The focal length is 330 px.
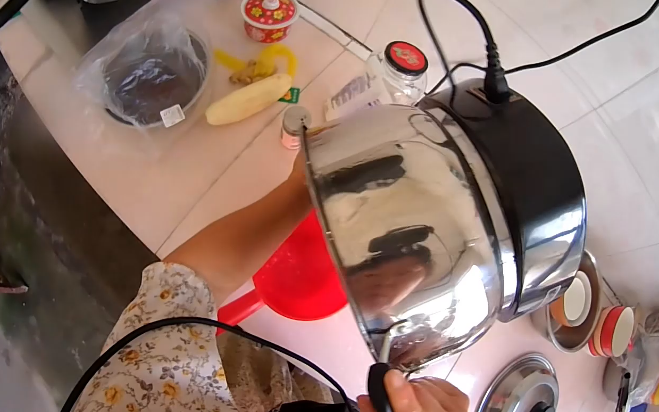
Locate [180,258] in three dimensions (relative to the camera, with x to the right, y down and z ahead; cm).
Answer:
(-14.2, 5.1, 29.0)

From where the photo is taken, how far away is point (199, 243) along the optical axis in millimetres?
316

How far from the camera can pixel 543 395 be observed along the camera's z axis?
56.5 cm

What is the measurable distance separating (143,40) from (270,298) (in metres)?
0.455

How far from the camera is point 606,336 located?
1.845ft

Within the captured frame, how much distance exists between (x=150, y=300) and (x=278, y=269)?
28.7 cm

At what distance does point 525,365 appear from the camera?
2.040ft

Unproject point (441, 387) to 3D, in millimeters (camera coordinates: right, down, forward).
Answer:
(86, 141, 216)

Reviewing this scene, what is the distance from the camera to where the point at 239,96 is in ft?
1.823

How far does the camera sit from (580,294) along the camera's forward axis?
625 millimetres

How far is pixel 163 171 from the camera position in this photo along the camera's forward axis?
52.6 centimetres

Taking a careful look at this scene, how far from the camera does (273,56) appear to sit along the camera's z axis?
0.638 meters

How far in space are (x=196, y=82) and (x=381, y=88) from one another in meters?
0.320

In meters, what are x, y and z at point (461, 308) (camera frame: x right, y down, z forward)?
(0.113, 0.089, 0.259)

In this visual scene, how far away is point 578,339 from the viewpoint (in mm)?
612
